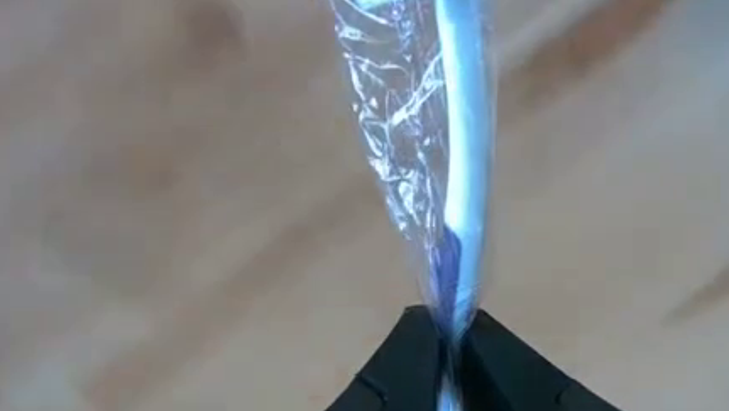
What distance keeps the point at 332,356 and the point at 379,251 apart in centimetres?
3.8

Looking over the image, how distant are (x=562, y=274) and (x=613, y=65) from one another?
68 mm

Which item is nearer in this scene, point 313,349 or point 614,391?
point 313,349

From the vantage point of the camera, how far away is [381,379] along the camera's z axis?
0.070 m

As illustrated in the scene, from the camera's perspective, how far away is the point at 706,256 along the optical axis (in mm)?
186

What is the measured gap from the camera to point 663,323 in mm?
192

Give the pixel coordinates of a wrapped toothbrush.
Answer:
(430, 131)

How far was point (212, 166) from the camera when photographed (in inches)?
5.90

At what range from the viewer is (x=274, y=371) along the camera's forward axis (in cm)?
17.1

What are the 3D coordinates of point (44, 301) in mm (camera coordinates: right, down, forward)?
(-87, 27, 153)

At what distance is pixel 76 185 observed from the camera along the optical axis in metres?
0.145

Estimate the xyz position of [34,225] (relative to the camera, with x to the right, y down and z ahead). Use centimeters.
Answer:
(-8.6, 0.6, 14.6)

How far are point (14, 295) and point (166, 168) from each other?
0.054m

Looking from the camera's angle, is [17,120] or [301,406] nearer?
[17,120]

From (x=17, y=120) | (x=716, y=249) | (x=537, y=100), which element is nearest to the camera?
(x=17, y=120)

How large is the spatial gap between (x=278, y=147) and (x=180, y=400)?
0.085 m

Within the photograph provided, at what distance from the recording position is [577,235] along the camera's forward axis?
0.175m

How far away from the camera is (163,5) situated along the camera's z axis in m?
0.137
